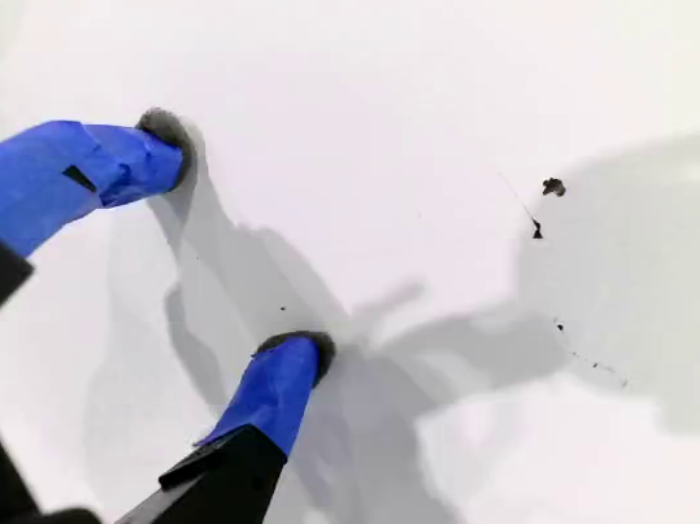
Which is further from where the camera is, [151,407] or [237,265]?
[151,407]

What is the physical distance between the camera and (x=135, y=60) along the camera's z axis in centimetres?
13.1

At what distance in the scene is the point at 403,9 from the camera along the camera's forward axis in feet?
0.344

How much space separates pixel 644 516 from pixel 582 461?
1.7cm

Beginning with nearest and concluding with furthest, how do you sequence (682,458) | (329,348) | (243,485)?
(243,485)
(682,458)
(329,348)

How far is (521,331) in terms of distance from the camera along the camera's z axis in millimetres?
117

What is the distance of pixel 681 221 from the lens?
0.326 feet

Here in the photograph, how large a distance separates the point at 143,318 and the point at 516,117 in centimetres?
10.9

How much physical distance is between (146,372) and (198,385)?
1.8cm

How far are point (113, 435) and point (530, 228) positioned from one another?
143mm

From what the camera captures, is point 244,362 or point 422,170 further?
point 244,362

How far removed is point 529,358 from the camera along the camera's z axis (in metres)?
0.119

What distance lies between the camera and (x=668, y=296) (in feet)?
0.342

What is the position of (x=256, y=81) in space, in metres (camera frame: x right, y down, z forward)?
(-0.019, -0.037, 0.121)

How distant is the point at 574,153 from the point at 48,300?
14.8 centimetres

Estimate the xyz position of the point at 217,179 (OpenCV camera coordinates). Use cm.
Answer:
(-3.0, -1.9, 13.3)

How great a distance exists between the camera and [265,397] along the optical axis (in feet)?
0.369

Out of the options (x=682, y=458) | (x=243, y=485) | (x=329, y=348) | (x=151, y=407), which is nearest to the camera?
(x=243, y=485)

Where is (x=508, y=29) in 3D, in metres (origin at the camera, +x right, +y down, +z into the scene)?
(0.026, -0.039, 0.100)

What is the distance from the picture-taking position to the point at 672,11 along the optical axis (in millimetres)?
90

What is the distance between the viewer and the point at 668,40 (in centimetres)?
9.2

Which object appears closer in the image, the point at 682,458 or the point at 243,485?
the point at 243,485

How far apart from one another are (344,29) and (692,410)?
0.097m
